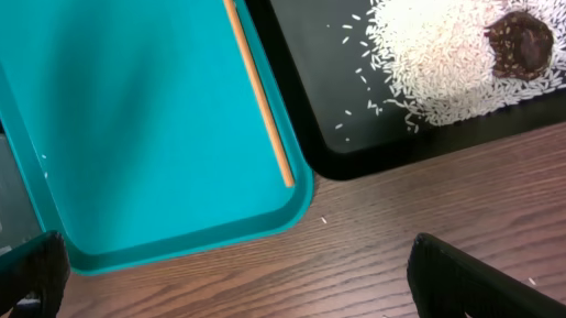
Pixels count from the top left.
To reach the teal tray near (91,10), the hand has to go left.
In the eye-in-hand camera, the up/down gap between the gripper's aim and the teal tray near (91,10) is 2.6 cm up.
The fingertips would draw level with the teal tray near (91,10) after a forward move of 28.1 cm.
